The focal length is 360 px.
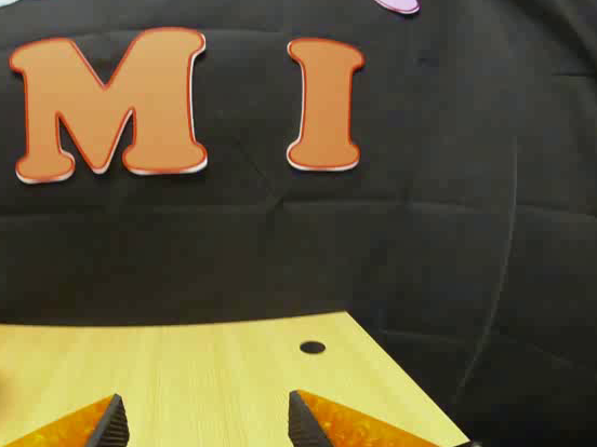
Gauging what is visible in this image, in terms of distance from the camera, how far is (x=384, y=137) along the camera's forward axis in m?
0.682

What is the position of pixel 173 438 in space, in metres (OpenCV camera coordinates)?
(-0.136, 0.307, 0.333)

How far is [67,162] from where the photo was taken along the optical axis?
45.8cm

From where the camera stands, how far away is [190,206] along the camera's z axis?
570 mm

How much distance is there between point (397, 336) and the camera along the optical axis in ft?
2.584

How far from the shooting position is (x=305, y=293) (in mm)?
711

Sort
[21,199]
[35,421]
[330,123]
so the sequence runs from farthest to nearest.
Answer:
[330,123] > [21,199] > [35,421]

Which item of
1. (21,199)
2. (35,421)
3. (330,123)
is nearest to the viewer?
(35,421)

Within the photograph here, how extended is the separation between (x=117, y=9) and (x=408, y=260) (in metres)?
0.812

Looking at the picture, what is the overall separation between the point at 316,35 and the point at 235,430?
2.457 feet

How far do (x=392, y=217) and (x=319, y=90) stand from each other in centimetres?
33.2

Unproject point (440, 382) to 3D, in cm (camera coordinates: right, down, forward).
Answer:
(42.2, 46.2, 79.8)

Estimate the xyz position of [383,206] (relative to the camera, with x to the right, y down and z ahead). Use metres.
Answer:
(0.183, -0.041, 0.723)

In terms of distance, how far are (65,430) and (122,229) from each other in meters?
0.505

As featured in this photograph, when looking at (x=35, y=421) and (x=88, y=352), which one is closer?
(x=35, y=421)

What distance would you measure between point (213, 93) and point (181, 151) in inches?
5.02

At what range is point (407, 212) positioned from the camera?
2.469ft

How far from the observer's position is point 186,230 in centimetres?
57.9

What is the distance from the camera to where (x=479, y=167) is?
2.224ft

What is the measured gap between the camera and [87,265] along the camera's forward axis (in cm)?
52.6

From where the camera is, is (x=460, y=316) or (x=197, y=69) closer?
(x=197, y=69)

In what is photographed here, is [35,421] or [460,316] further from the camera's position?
[460,316]

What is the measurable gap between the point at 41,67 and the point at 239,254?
520 millimetres
